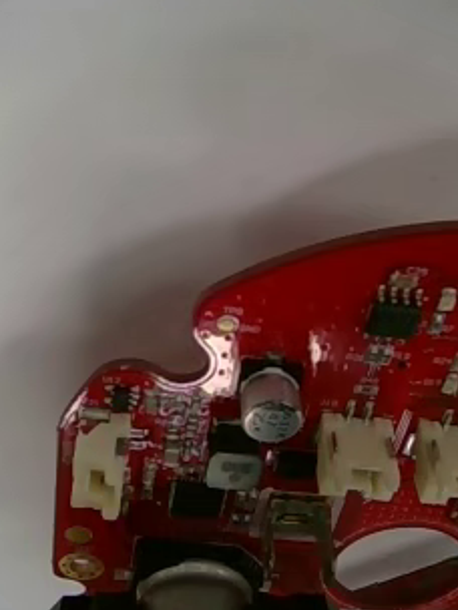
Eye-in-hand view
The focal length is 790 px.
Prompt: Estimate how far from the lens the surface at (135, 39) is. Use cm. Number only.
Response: 7.9

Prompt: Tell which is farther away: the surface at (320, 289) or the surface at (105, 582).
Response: surface at (105, 582)

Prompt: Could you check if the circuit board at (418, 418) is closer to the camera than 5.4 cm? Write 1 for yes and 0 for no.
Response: 0

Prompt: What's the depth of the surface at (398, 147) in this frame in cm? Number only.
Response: 9.2

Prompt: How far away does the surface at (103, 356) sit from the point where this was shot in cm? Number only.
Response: 10.5

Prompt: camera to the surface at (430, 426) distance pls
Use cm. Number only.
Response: 9.8

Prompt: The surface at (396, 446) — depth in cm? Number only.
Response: 10.0

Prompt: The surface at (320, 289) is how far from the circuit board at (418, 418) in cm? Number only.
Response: 2.3

